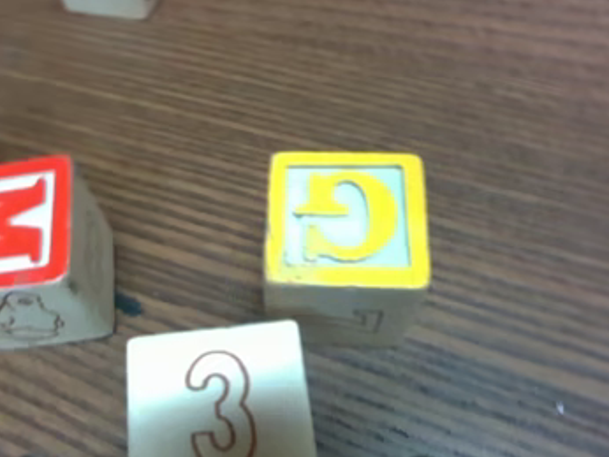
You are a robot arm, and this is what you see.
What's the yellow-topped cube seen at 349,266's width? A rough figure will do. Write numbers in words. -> Three centimetres.
